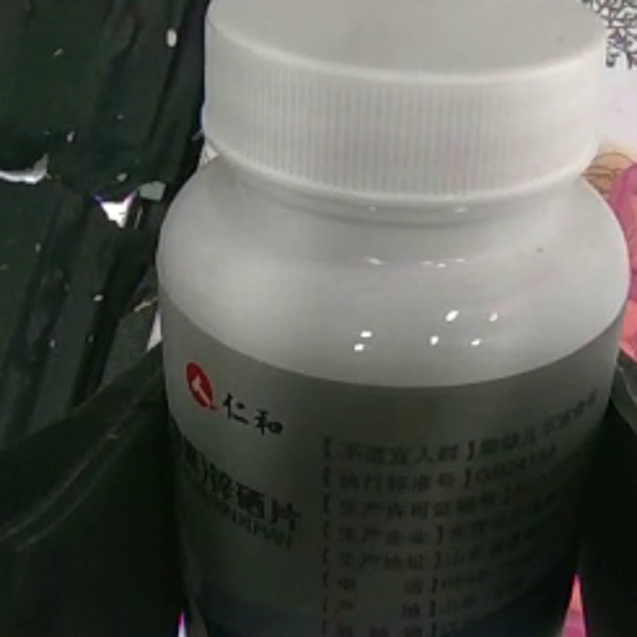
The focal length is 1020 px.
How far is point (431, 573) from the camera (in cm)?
10.1
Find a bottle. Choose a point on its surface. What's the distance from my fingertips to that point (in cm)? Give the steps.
Where the fingertips would meet: at (387, 354), depth ~ 14.9 cm
Bottle: at (392, 262), depth ~ 9.1 cm
Forward = object depth - fingertip depth = 9.1 - 14.9 = -5.8 cm
Right of the fingertips ~ 0.1 cm
Down from the fingertips ~ -1.6 cm
Total distance = sqrt(forward**2 + right**2 + down**2) = sqrt((-5.8)**2 + 0.1**2 + (-1.6)**2) = 6.0 cm
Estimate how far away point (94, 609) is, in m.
0.092
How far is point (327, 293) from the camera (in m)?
0.091
